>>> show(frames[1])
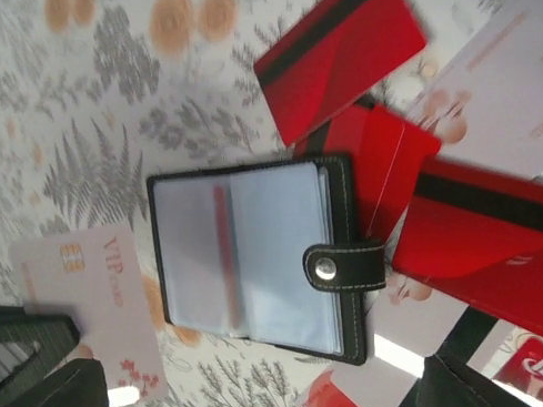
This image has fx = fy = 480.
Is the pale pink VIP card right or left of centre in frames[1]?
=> right
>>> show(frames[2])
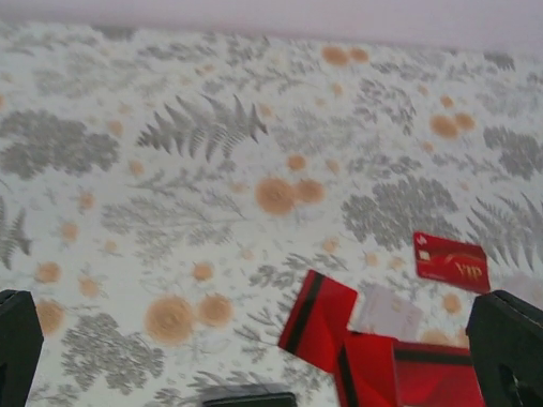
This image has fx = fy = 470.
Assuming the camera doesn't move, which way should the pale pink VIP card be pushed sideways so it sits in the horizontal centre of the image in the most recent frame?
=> left
